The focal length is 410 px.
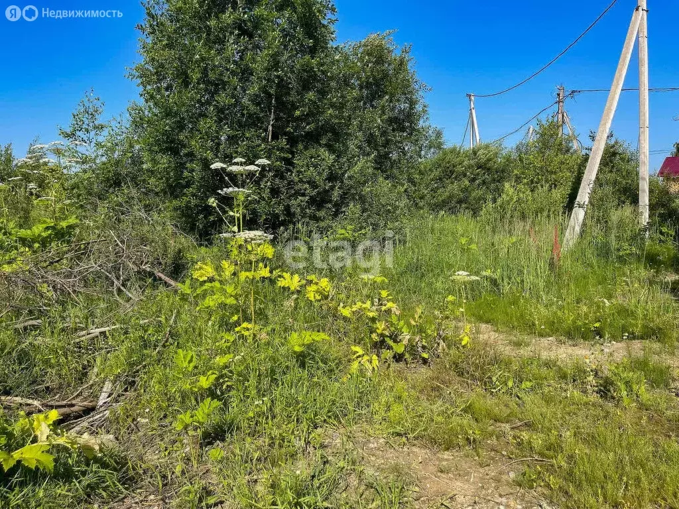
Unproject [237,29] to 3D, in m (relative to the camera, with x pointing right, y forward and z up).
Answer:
(-1.47, 5.83, 3.24)

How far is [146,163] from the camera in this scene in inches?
257

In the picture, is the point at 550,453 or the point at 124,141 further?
the point at 124,141

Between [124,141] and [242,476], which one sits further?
[124,141]

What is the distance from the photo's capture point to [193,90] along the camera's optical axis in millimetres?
5707

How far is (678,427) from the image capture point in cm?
256

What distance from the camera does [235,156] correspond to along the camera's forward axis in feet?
18.8

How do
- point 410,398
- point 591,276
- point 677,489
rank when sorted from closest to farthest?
1. point 677,489
2. point 410,398
3. point 591,276

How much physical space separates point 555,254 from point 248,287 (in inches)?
171

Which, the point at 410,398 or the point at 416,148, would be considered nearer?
the point at 410,398

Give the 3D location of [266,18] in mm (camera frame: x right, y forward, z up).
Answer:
(-1026, 5723, 3330)

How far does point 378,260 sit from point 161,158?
11.5 ft

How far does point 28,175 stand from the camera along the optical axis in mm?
9125

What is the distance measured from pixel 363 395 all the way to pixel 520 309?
103 inches

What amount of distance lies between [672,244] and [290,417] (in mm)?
7036

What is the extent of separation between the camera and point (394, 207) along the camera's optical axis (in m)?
7.52

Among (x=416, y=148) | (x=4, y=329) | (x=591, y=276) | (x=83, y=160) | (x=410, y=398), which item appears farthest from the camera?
(x=416, y=148)

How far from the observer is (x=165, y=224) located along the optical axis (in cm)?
581

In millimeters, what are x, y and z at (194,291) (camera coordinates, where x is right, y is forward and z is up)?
(-1407, 3934, -364)

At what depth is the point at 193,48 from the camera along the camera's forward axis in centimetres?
573

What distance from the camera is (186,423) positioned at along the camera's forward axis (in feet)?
7.28

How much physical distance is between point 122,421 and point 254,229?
3.80 m

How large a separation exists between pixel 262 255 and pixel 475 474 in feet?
7.95
